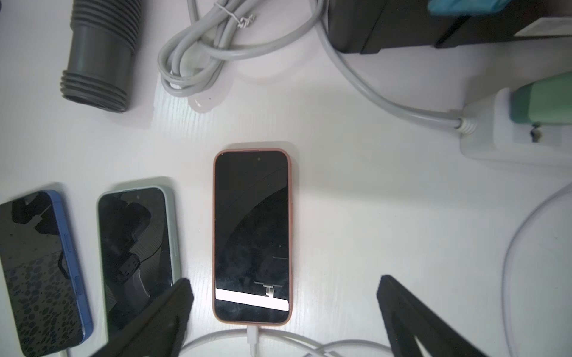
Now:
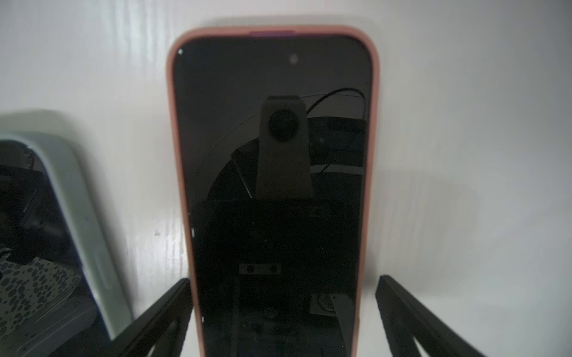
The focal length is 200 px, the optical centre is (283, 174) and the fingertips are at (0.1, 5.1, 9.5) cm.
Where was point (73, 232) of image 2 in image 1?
[168, 228]
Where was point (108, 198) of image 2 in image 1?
[181, 213]
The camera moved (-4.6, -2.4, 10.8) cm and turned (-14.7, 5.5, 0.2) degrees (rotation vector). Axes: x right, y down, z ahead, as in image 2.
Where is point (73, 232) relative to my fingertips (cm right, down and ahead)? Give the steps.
In image 1: (168, 228)
Lens distortion: small
With the camera's turn undone = (168, 228) rotated by (14.7, -5.5, -0.2) degrees = (146, 177)
Shift in x = 146 - 73 = 73 px
Pixels from centre = 146 - 283 = -137 px
Depth = (focal length * move right - pixels from centre * move ahead) / shift = (200 * (-4.6) - (-137) * 10.8) / 73 = (-920 - (-1479.6)) / 73 = 559.6 / 73 = 7.7 cm
Right of the camera = (x - centre x) * depth / focal length = (73 - 283) * 7.7 / 200 = -8.1 cm
Down from the camera = (y - centre y) * depth / focal length = (232 - 174) * 7.7 / 200 = 2.2 cm
From the fingertips = (right, down, depth) - fingertips = (-8.1, 2.2, 7.7) - (0.1, 5.1, 9.5) = (-8.2, -2.9, -1.8) cm
Would the fingertips close on that exact spot? no
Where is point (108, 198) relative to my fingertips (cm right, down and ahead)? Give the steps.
In image 1: (181, 213)
Lens distortion: small
With the camera's turn undone = (181, 213) rotated by (14.7, -5.5, -0.2) degrees = (158, 162)
Shift in x = 158 - 108 = 50 px
Pixels from centre = 158 - 283 = -125 px
Depth = (focal length * move right - pixels from centre * move ahead) / shift = (200 * (-4.6) - (-125) * 10.8) / 50 = (-920 - (-1350)) / 50 = 430 / 50 = 8.6 cm
Right of the camera = (x - centre x) * depth / focal length = (108 - 283) * 8.6 / 200 = -7.5 cm
Down from the camera = (y - centre y) * depth / focal length = (198 - 174) * 8.6 / 200 = 1.0 cm
From the fingertips = (right, down, depth) - fingertips = (-7.5, 1.0, 8.6) - (0.1, 5.1, 9.5) = (-7.6, -4.1, -0.9) cm
Would the fingertips close on that exact spot? no
